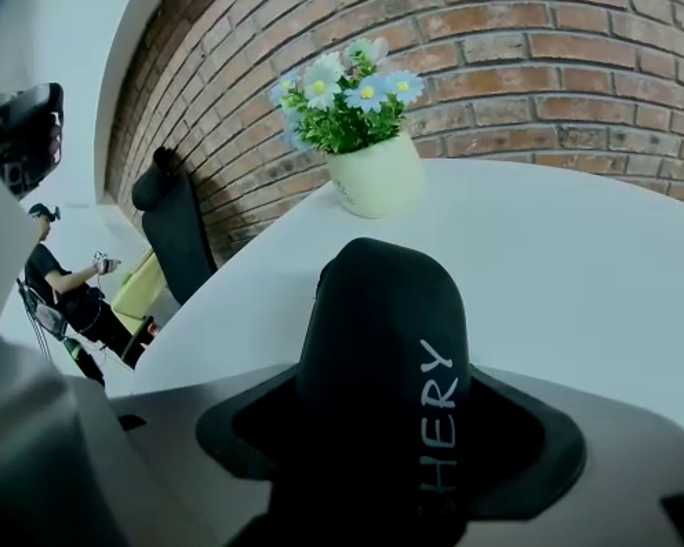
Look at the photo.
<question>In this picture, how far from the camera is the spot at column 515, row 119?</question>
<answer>252 mm</answer>
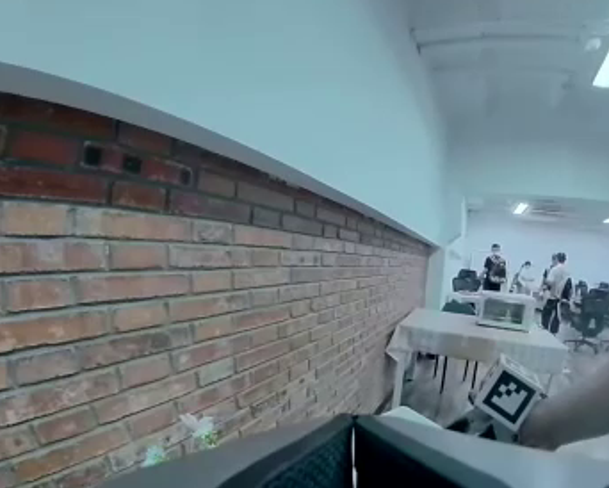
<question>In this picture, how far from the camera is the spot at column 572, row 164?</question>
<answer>2164 mm</answer>
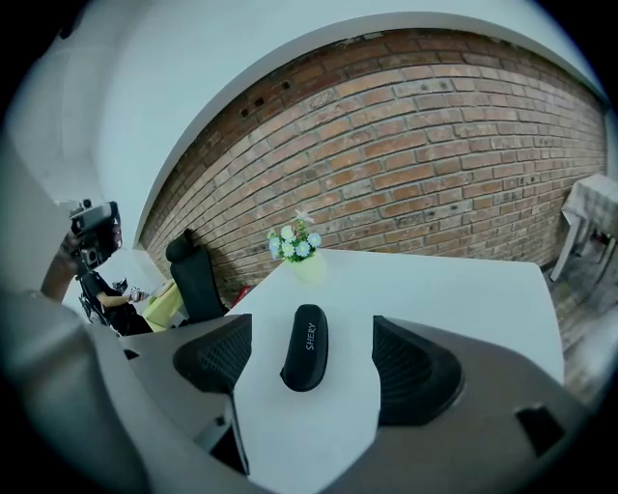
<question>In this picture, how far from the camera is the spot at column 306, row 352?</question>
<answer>197 mm</answer>
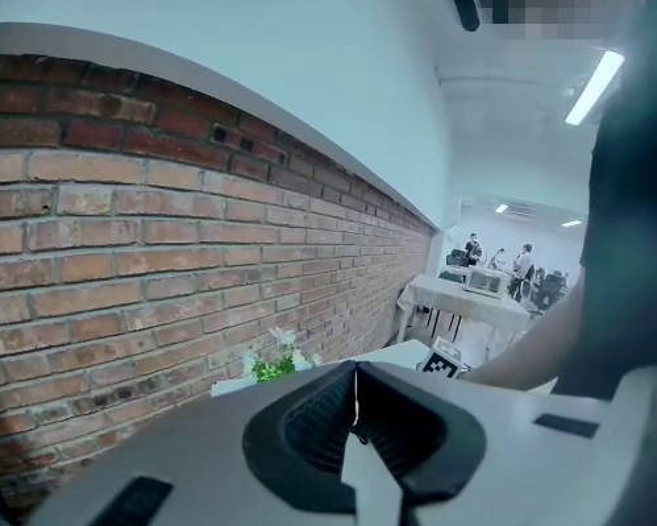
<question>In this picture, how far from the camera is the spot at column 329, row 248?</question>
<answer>846 mm</answer>
